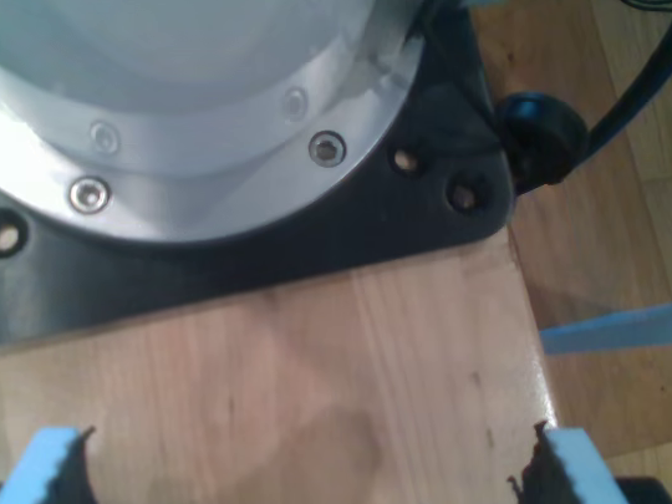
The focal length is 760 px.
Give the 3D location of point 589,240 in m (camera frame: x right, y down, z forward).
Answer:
(0.334, -0.015, 1.012)

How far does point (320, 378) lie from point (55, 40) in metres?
0.117

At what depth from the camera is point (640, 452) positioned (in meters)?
0.963

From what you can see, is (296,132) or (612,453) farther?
(612,453)

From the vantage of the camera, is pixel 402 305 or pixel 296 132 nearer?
pixel 296 132

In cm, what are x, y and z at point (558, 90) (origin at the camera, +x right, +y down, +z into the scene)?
(30.8, -22.5, 106.3)

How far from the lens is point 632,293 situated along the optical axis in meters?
1.008

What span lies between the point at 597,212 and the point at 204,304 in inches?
36.23

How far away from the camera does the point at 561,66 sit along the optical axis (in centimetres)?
106.8

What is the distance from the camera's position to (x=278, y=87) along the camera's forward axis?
10.6cm

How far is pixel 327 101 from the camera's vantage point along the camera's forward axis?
12.9cm

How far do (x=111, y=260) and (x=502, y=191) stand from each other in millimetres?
96

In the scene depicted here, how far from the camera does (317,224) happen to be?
0.168 m

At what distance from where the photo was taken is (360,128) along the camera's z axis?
169 millimetres

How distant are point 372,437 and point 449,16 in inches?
3.88

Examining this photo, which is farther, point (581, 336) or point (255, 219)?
point (581, 336)

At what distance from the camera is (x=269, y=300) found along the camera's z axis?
186 mm

